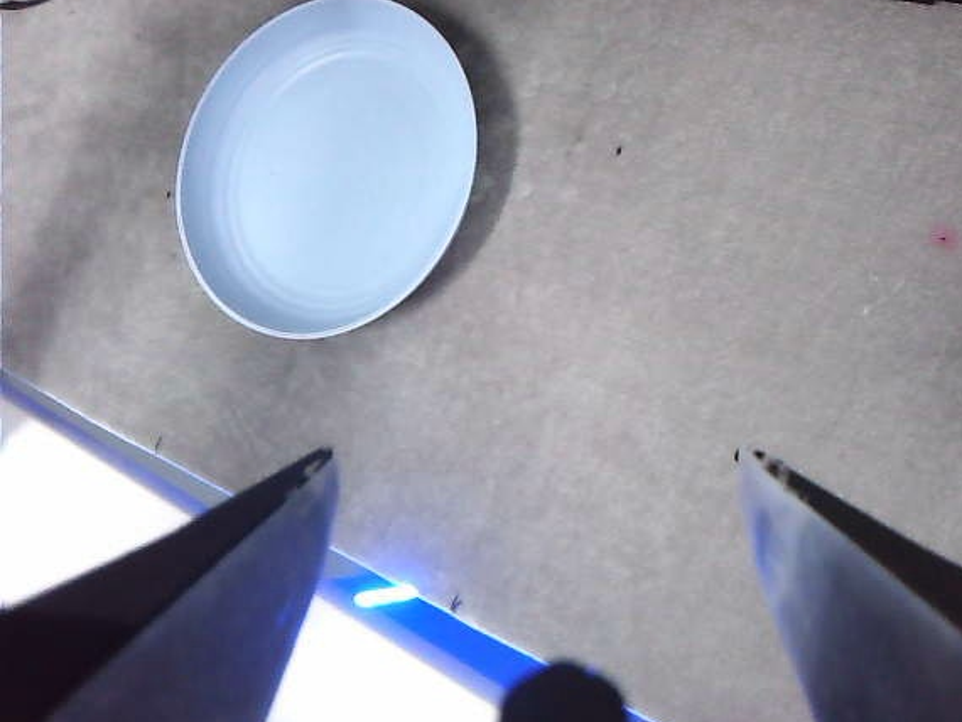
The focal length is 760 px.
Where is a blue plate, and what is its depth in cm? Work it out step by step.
Position in the image: (328, 164)
Edges: (235, 321), (418, 15)
Apparent span = √((418 - 235)² + (321 - 15)²) = 357 px
Actual span ≈ 19.9 cm
Depth = focal length × actual span / apparent span = 760 × 19.9 / 357 = 42.4 cm
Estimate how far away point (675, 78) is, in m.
0.392
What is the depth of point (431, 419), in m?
0.412
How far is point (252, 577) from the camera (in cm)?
9.7
